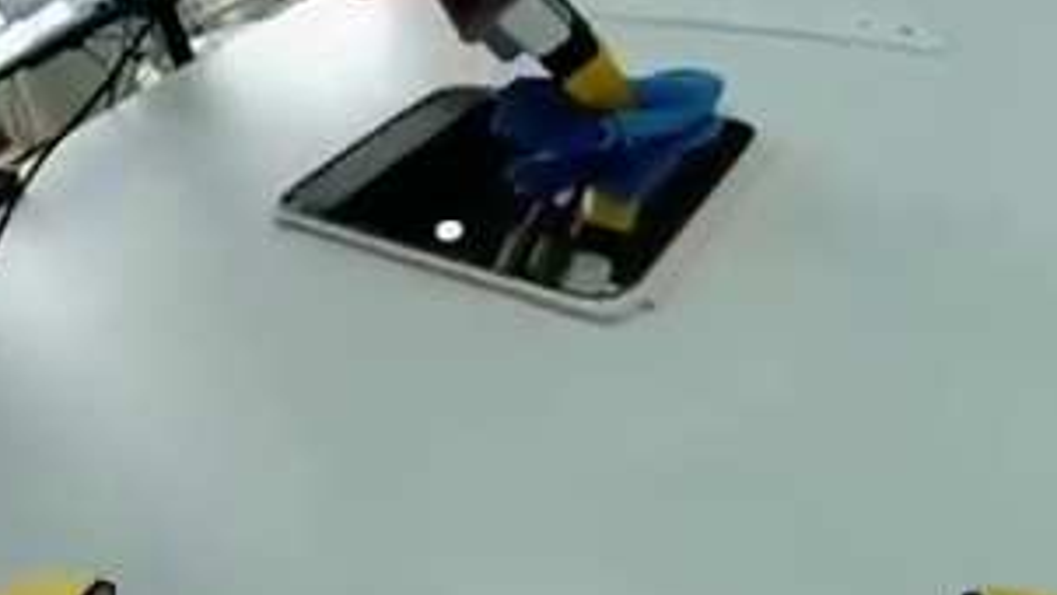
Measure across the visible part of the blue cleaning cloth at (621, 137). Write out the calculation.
Actual size ≈ 10.3 cm
Endpoints: (513, 143), (712, 133)
Size in pixels = √((712 − 513)² + (143 − 133)²) = 199 px
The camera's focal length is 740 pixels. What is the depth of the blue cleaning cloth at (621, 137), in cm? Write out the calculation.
Distance = focal length × actual size / size in pixels = 740 × 10.3 / 199 = 38.3 cm
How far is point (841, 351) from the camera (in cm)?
23.6
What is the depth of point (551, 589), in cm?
18.9
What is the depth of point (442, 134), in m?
0.440
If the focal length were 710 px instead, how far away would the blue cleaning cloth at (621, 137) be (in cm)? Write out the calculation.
Distance = focal length × actual size / size in pixels = 710 × 10.3 / 199 = 36.7 cm
